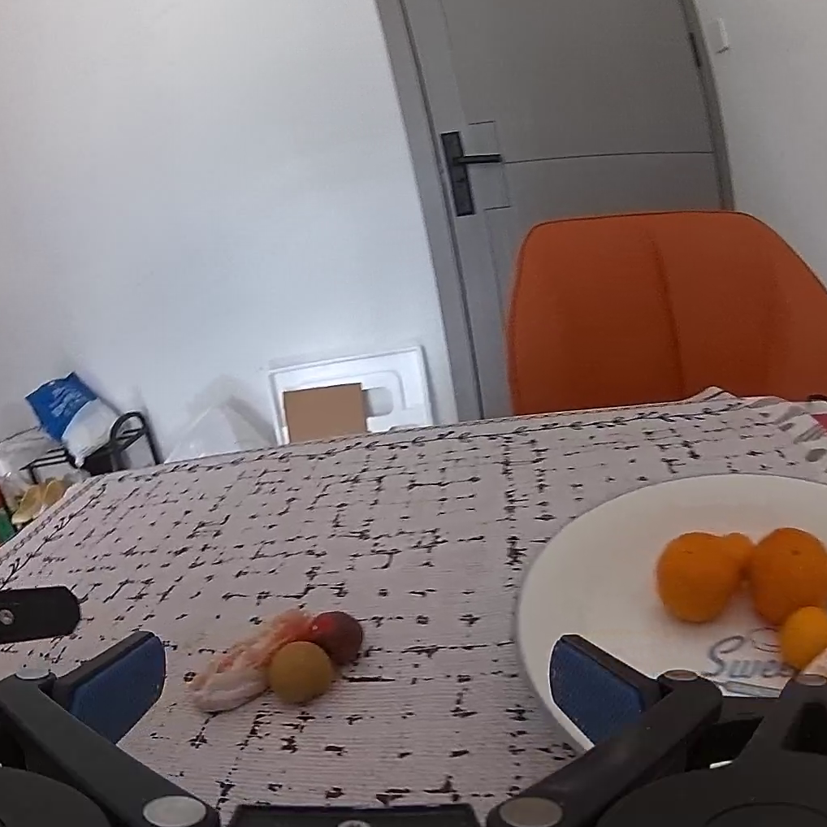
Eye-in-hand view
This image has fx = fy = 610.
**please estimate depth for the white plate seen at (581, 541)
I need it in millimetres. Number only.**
257

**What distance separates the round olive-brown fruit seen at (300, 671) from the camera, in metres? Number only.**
0.245

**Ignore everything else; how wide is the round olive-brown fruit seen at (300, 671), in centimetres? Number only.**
2.9

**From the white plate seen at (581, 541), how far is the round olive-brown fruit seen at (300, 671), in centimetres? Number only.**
13.5

